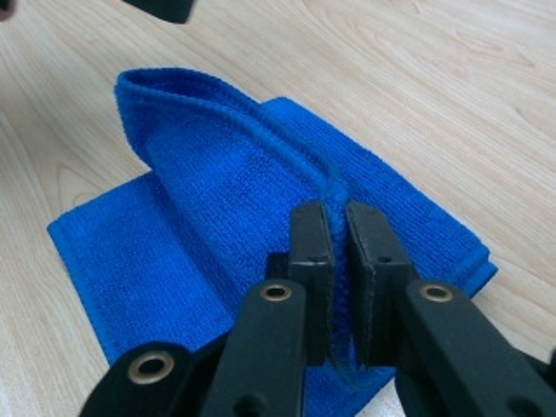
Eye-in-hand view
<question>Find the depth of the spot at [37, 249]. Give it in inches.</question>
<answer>Maybe 8 inches.</answer>
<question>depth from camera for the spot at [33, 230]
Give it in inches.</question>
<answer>Roughly 8 inches from the viewpoint.</answer>
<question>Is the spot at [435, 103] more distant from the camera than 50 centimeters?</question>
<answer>No.</answer>
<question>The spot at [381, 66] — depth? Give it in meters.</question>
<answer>Around 0.26 meters.</answer>
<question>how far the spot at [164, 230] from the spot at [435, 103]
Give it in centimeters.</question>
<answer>~18 centimeters</answer>
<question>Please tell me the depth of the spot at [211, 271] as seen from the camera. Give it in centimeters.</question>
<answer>The depth is 15 centimeters.</answer>
